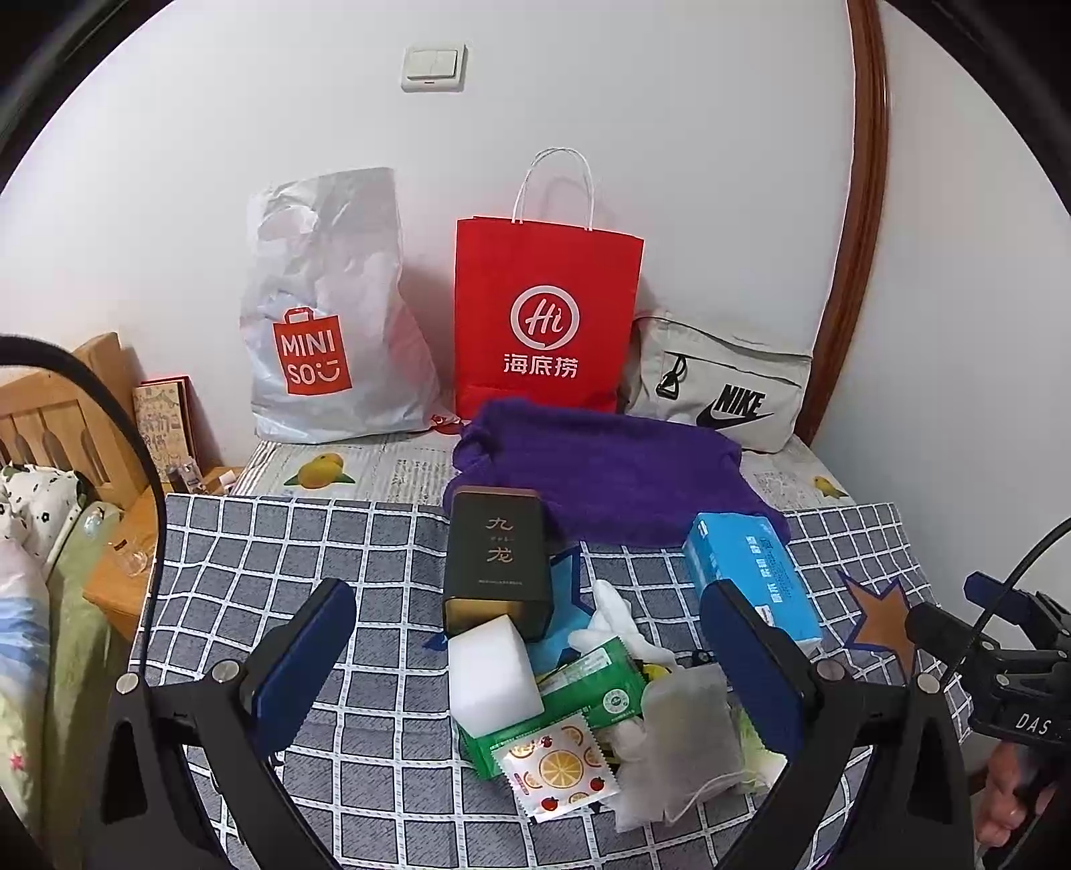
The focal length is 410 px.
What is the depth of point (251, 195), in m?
0.438
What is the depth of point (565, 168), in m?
0.495
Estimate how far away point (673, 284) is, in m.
0.619
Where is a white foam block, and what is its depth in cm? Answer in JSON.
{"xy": [492, 684], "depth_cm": 21.9}
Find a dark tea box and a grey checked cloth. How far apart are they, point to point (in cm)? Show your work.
Dark tea box: pixel (496, 548), depth ~ 30.9 cm
Grey checked cloth: pixel (377, 774), depth ~ 20.2 cm
Gap in the image plane ~ 16.1 cm
Depth gap = 30.9 - 20.2 = 10.7 cm
Straight-line distance = sqrt(gap in the image plane**2 + depth gap**2) = sqrt(16.1**2 + 10.7**2) = 19.3 cm
